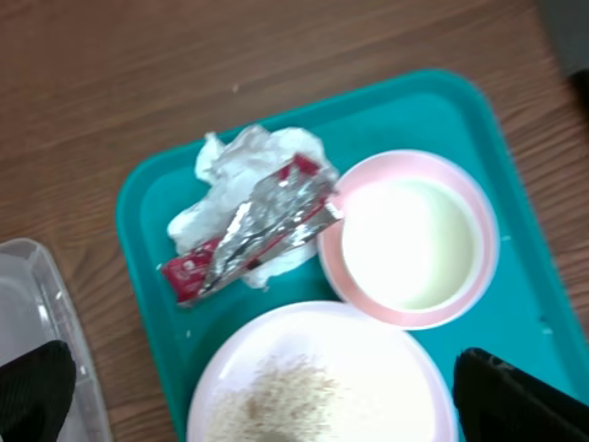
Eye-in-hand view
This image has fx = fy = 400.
camera range to point [520, 44] (cm) ... 35.4
measured depth of point [169, 418] (cm) ... 29.3
point [269, 322] distance to camera (cm) ... 28.5
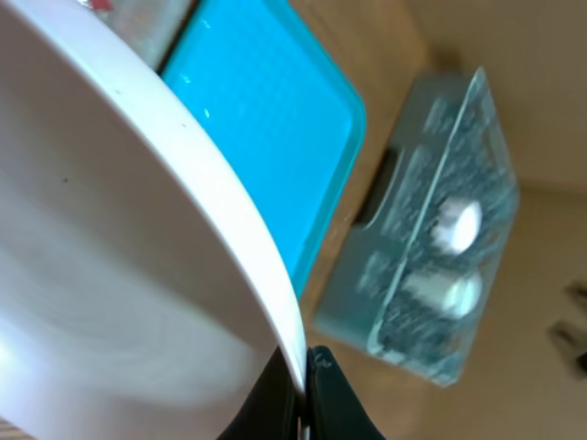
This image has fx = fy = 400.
camera range to point [462, 157] (cm) ... 78.2
measured depth of point [497, 44] (cm) ... 63.5
point [391, 337] distance to camera (cm) ... 64.4
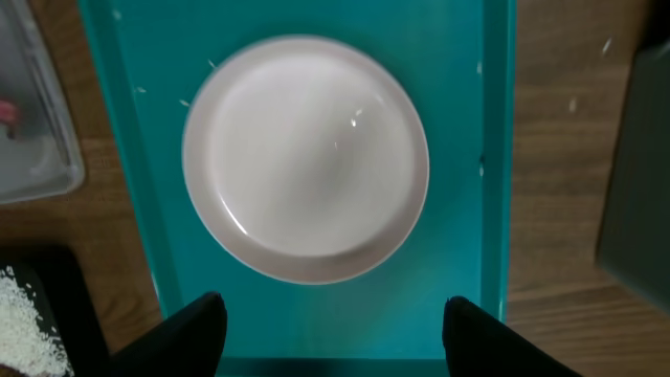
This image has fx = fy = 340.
camera range to point [625, 224] (cm) ... 23.6
measured depth of point [354, 63] (cm) ... 24.1
point [562, 130] distance to camera (cm) ... 24.2
